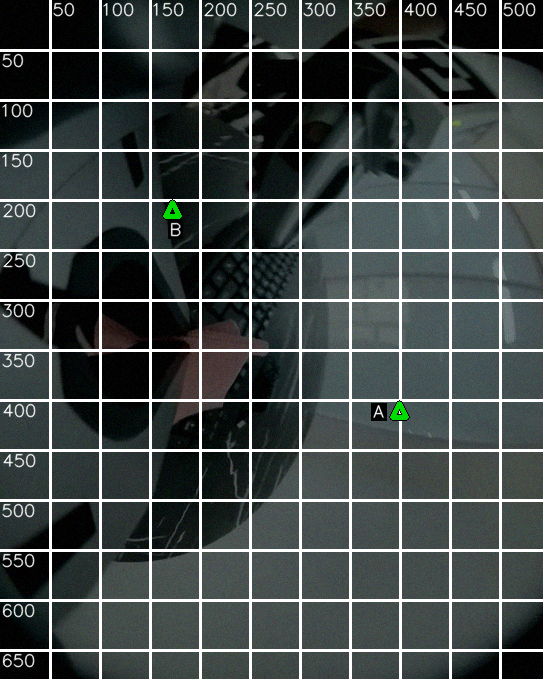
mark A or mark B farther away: Mark A.
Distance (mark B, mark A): 131.4 cm.
